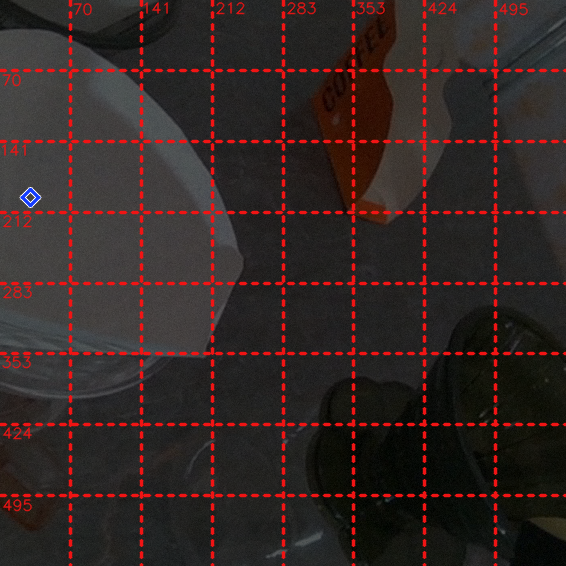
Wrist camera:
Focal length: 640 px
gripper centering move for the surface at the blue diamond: Left by 1.7 inches and up by 1.2 inches.
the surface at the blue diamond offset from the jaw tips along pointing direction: 3.5 inches.
